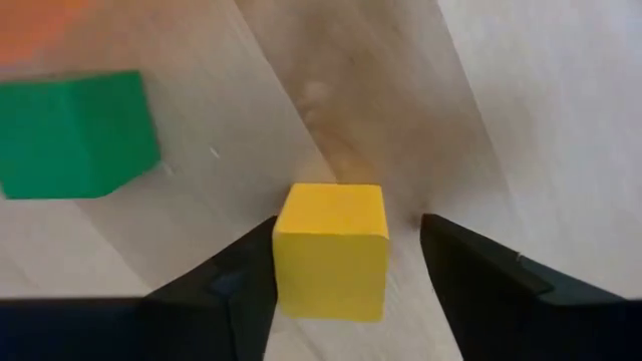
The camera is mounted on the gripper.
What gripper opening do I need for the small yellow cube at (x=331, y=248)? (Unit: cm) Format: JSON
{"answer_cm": 3}
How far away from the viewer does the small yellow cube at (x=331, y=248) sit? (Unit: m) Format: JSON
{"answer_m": 0.08}
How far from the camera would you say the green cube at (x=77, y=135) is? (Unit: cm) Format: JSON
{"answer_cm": 8}
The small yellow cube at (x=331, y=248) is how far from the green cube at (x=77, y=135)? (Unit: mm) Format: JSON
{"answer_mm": 68}
